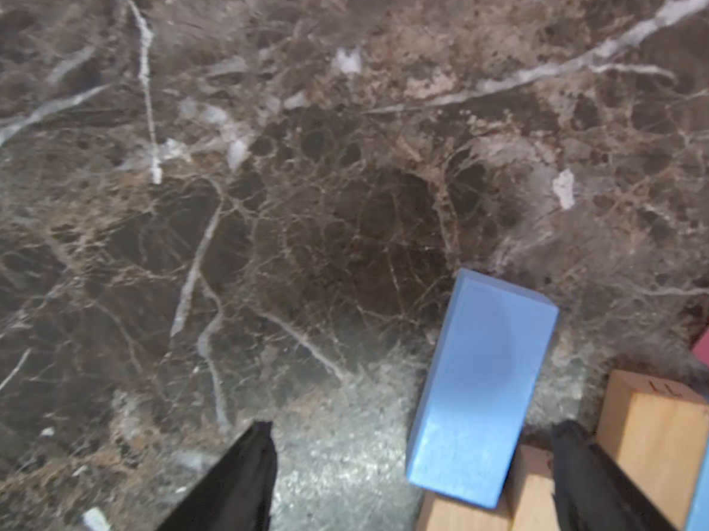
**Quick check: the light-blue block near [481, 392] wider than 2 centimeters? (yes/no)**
Yes.

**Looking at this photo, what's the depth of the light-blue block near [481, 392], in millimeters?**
~118 millimeters.

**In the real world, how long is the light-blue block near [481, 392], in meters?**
~0.063 meters.

